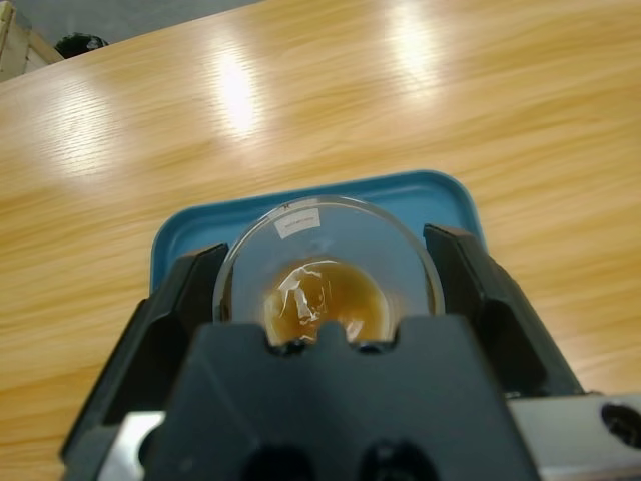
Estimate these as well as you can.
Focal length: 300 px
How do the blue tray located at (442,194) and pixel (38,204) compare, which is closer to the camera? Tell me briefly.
the blue tray located at (442,194)
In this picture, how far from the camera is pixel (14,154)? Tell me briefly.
Estimated at 28.6 centimeters.
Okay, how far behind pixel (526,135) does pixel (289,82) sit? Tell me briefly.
Close to 3.8 centimeters.
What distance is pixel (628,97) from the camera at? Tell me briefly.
Approximately 22.7 centimeters.
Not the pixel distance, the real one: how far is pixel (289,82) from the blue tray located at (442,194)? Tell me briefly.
Around 16.9 centimeters, point to point.
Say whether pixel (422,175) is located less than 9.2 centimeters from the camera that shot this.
No.
